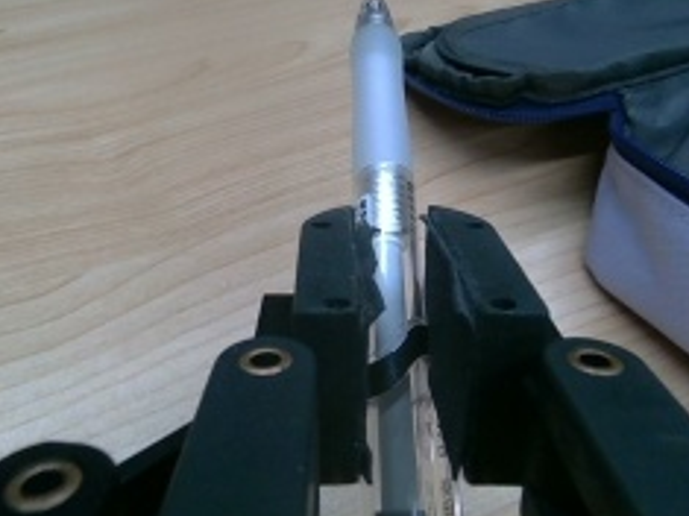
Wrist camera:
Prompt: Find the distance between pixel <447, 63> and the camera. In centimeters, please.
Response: 22.7 centimeters, roughly.

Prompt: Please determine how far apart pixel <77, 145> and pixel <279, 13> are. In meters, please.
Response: Estimated: 0.117 meters.

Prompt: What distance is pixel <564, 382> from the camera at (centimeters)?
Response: Its depth is about 6.8 centimeters.

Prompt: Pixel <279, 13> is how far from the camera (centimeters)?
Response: It's roughly 28.5 centimeters from the lens.

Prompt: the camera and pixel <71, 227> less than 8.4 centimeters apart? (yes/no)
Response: No

